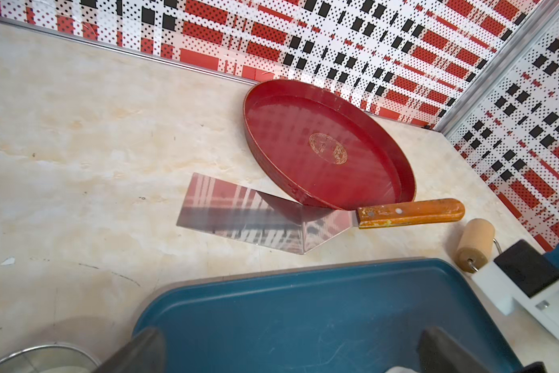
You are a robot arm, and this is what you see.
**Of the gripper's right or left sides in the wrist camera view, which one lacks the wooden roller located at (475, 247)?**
left

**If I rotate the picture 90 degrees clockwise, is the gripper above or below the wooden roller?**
above

